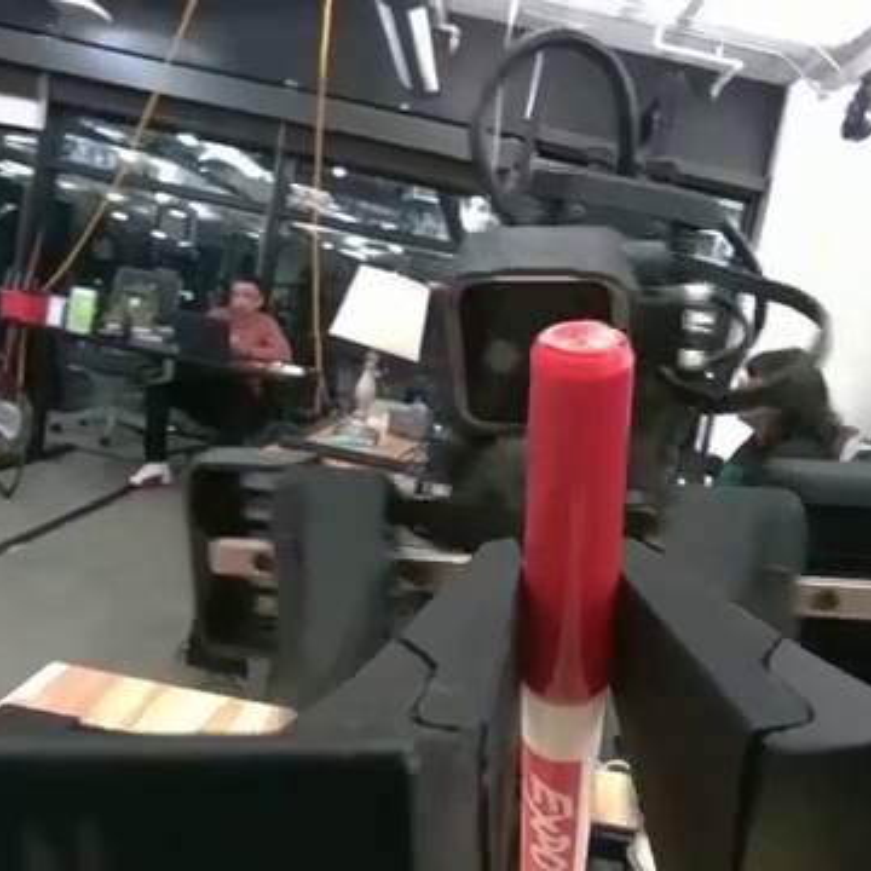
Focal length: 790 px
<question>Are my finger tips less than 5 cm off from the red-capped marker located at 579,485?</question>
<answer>Yes.</answer>
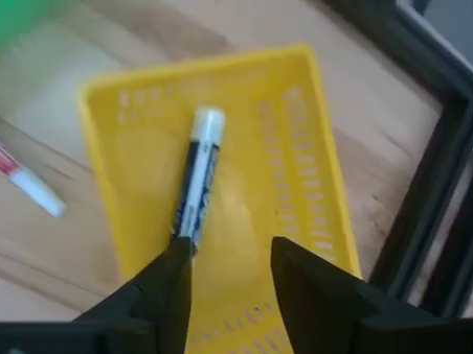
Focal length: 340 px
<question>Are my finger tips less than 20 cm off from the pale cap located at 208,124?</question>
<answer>Yes.</answer>
